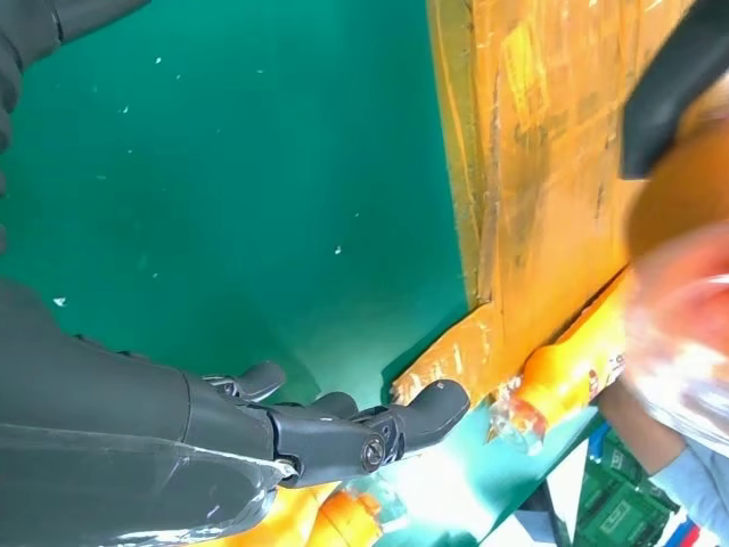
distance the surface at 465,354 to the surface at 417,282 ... 10.9 centimetres
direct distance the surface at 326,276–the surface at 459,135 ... 12.7 centimetres
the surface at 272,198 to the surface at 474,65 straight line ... 15.4 centimetres
